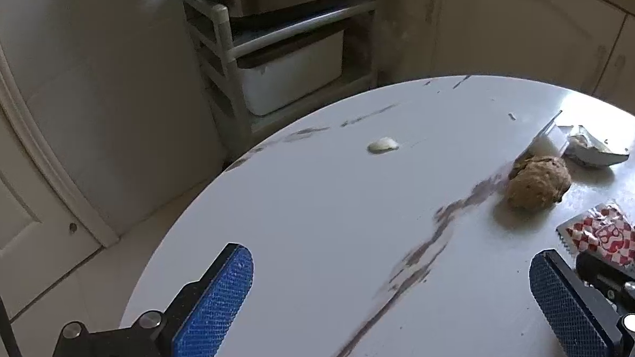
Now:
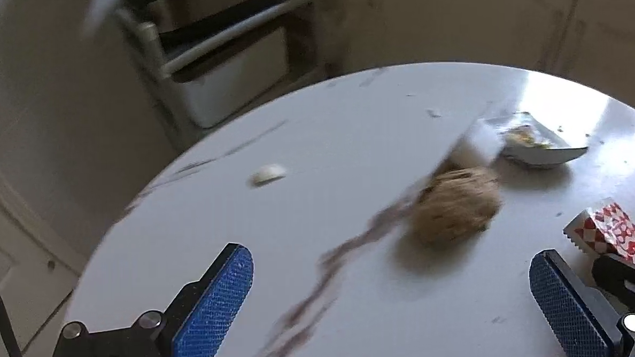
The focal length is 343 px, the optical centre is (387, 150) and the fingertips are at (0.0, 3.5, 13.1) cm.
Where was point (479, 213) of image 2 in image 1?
[557, 187]
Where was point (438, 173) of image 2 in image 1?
[522, 159]
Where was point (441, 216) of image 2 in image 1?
[531, 186]
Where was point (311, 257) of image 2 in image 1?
[427, 212]
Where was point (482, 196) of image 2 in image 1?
[560, 175]
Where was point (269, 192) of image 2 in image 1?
[382, 160]
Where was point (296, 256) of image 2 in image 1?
[409, 212]
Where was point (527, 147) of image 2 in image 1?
[585, 149]
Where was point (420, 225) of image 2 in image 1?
[514, 193]
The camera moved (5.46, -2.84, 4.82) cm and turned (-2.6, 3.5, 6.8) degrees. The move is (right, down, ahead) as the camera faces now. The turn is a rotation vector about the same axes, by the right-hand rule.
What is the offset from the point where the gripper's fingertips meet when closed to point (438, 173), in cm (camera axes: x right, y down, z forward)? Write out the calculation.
In image 1: (522, 159)
Lens distortion: too large to triangulate
Estimated depth ~ 21.1 cm
Right of the camera = (x - centre x) * depth / focal length = (438 - 387) * 21.1 / 343 = 3.1 cm
Down from the camera = (y - centre y) * depth / focal length = (173 - 150) * 21.1 / 343 = 1.4 cm
Offset = (right, down, depth) - fingertips = (3.1, 1.4, 21.1) - (0.0, 3.5, 13.1) = (3.1, -2.1, 8.0) cm
Would closing now pinch that exact spot? no
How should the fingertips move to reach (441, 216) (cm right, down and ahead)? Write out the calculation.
In image 1: (531, 186)
Lens distortion: too large to triangulate
Estimated depth ~ 17.3 cm
Right of the camera = (x - centre x) * depth / focal length = (441 - 387) * 17.3 / 343 = 2.7 cm
Down from the camera = (y - centre y) * depth / focal length = (216 - 150) * 17.3 / 343 = 3.3 cm
Offset = (right, down, depth) - fingertips = (2.7, 3.3, 17.3) - (0.0, 3.5, 13.1) = (2.7, -0.2, 4.2) cm
Would closing now pinch that exact spot? no
